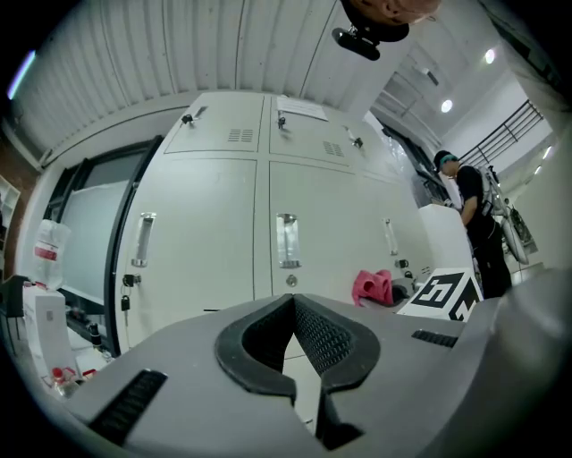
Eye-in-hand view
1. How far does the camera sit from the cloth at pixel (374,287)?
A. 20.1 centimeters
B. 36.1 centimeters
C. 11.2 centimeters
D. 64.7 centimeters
A
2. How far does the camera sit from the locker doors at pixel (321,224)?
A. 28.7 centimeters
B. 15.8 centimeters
A
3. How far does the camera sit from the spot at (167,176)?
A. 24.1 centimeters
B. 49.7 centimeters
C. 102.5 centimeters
A
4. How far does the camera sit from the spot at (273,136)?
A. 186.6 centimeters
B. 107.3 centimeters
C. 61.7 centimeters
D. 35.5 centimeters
D
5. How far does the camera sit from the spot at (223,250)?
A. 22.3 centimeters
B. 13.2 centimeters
A
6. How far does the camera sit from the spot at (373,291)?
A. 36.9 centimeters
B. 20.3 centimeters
B
